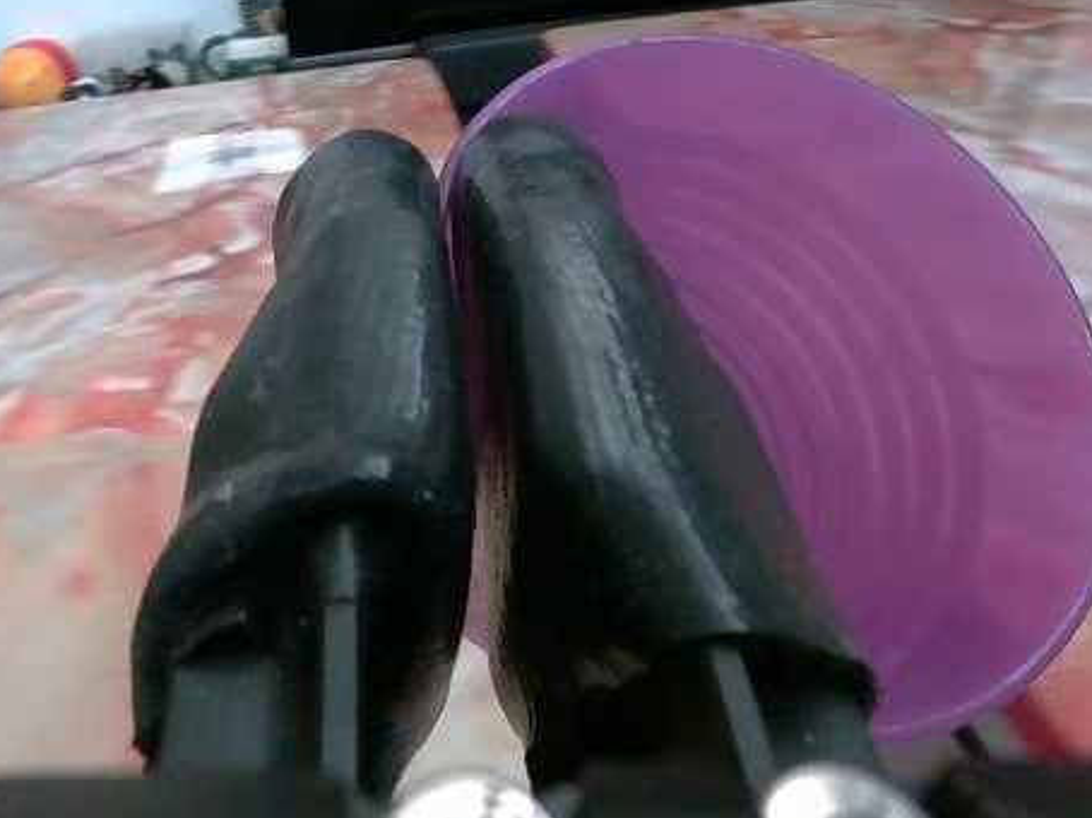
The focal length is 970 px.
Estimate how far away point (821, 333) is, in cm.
13.3
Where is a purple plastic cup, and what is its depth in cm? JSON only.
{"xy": [888, 313], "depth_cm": 12.7}
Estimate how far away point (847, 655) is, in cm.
6.5
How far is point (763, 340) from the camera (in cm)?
13.9
